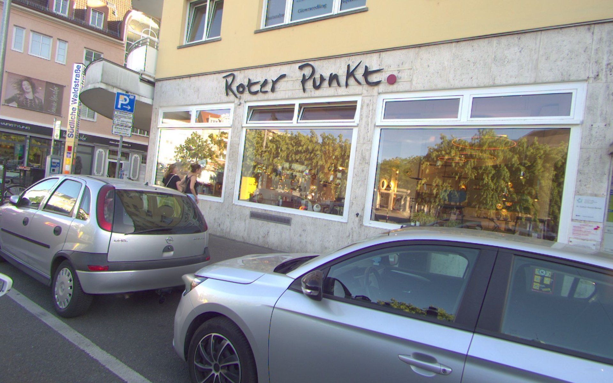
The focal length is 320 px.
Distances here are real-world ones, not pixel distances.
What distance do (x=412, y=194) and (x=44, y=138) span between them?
24.9 meters

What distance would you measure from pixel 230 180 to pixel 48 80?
2224 cm

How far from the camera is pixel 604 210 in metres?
4.58

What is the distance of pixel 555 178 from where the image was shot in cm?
693

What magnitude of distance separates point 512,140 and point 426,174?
13.3 metres

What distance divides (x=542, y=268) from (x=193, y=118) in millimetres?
9305

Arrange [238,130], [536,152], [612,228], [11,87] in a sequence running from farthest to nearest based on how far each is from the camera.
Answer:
[11,87] → [536,152] → [238,130] → [612,228]

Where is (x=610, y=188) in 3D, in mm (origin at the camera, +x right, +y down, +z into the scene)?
(4373, -156, 4549)

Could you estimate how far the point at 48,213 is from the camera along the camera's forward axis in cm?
367

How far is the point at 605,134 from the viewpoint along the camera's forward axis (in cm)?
460

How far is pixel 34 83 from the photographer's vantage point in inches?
844

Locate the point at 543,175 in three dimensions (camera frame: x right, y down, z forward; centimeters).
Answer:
(662, -66, 883)

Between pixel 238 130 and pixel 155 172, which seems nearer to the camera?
pixel 238 130

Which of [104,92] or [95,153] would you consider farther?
[95,153]

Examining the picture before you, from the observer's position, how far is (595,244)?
4.60 metres

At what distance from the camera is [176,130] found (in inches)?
379

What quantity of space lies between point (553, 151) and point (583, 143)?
3.45 meters

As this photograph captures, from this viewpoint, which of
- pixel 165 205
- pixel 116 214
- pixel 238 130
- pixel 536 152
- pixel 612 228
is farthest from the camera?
pixel 536 152

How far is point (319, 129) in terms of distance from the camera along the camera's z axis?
710cm

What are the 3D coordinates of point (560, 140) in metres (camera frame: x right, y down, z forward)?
(5.64, -1.27, 7.03)

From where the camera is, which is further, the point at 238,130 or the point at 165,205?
the point at 238,130

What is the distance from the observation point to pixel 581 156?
15.7 ft

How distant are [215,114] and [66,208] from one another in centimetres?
915
